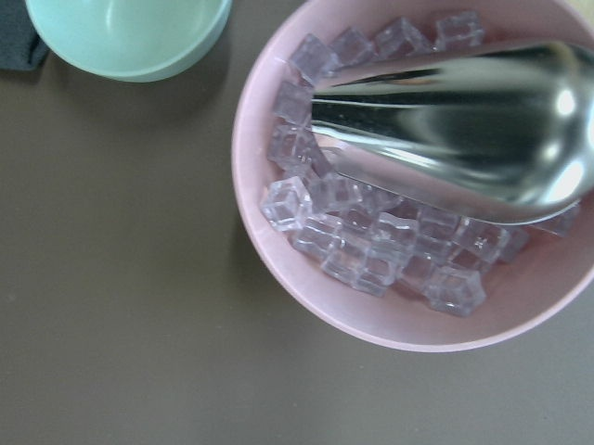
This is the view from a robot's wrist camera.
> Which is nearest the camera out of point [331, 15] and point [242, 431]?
point [331, 15]
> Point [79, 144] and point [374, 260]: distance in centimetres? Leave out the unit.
24.2
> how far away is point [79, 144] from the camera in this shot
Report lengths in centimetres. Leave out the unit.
33.4
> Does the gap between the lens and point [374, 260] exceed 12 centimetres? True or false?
true
